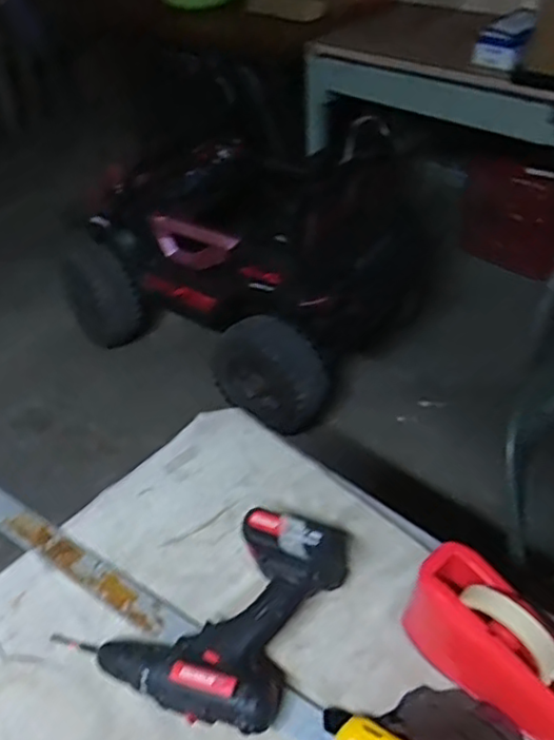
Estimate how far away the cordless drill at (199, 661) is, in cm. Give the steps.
Endpoints: (260, 507), (162, 708)
Physical size: about 23.4 cm
Apparent size = sqrt((260 - 162)^2 + (708 - 507)^2) = 224 px
Focal length: about 670 px
Depth = focal length * physical size / apparent size = 670 * 23.4 / 224 = 70.0 cm
